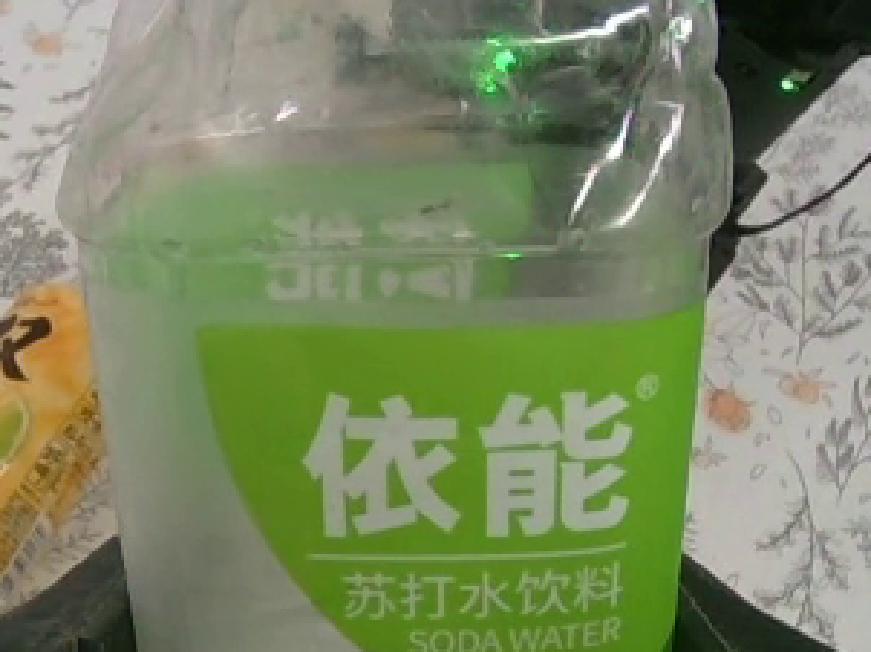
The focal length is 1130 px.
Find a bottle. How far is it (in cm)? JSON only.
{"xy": [393, 203], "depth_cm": 8.2}
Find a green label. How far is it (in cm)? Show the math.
Position in the image: (465, 489)
Edges: (265, 539), (680, 521)
Size in pixels = sqrt((680 - 265)**2 + (539 - 521)**2) = 415 px
True size ~ 3.6 cm
Distance = focal length * true size / size in pixels = 1130 * 3.6 / 415 = 9.8 cm
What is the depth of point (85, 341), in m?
0.416
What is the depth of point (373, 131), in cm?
8.2
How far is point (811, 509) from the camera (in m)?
0.463
